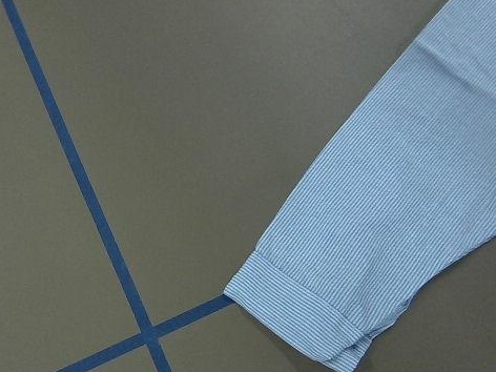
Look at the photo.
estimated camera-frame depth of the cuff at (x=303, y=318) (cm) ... 38
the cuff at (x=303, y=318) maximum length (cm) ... 11
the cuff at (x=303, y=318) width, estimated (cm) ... 4
